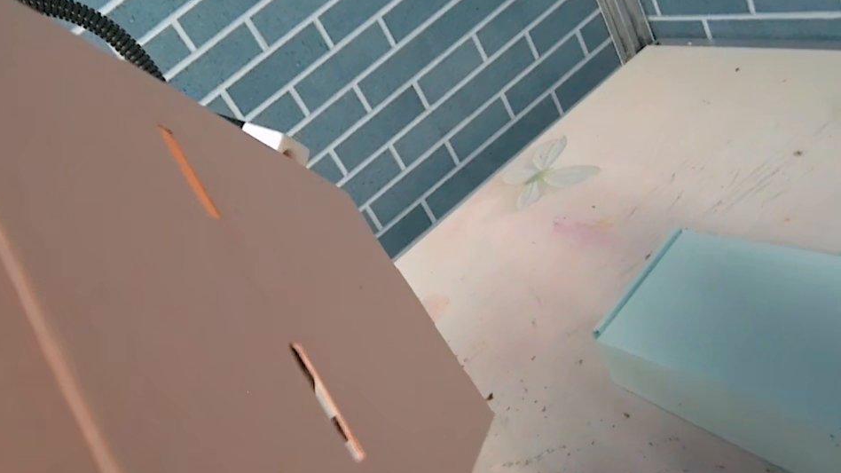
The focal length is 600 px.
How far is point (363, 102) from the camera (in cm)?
70.7
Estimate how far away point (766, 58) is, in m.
0.585
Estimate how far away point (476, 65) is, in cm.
74.3
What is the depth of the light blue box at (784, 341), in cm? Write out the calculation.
True span: about 11.4 cm
Edges: (733, 443), (829, 254)
Span in pixels = sqrt((829 - 733)^2 + (443 - 254)^2) = 212 px
Depth = focal length * true span / span in pixels = 600 * 11.4 / 212 = 32.3 cm
